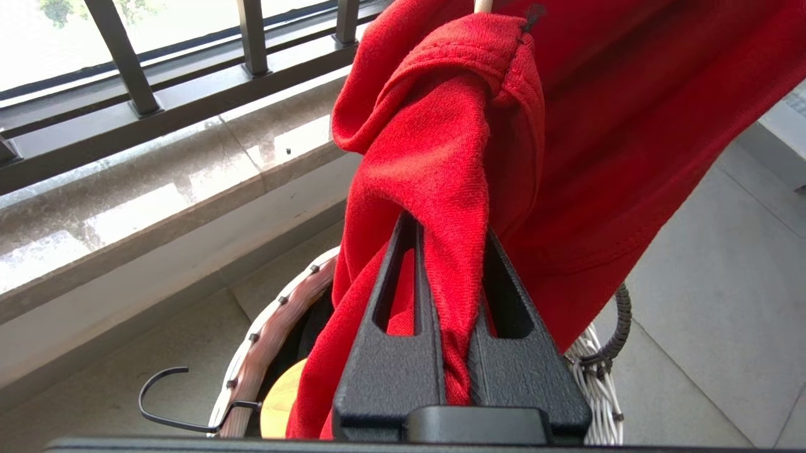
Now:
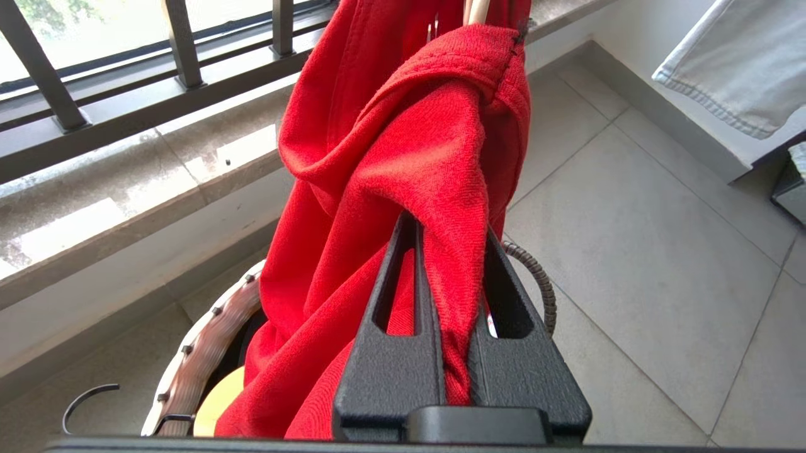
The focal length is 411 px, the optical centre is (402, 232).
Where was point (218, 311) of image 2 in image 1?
[284, 300]
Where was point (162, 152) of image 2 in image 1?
[225, 139]
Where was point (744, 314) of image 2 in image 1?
out of view
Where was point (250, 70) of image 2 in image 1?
[313, 59]
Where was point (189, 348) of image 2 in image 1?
[256, 336]
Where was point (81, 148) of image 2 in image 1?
[152, 133]
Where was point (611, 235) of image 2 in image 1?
[664, 240]
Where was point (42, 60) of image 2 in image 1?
[125, 45]
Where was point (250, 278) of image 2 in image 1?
[316, 268]
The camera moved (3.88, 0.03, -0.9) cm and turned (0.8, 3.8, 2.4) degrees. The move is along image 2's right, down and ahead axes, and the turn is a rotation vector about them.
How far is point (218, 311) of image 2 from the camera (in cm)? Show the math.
In image 1: (284, 300)
Lens distortion: small
Corrected for the turn = (284, 300) rotated by (-0.8, -3.8, -2.4) degrees = (257, 313)
Disparity in x = 257 - 218 = 39 px
Pixels from centre = 257 - 402 = -145 px
Depth = (focal length × move right - pixels from centre × move ahead) / disparity = (411 × 3.88 - (-145) × (-0.9)) / 39 = (1594.68 - 130.5) / 39 = 1464.18 / 39 = 37.5 cm
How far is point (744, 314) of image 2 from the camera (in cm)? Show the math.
In image 1: out of view, so can't triangulate
Depth by eye ≈ 100.3 cm
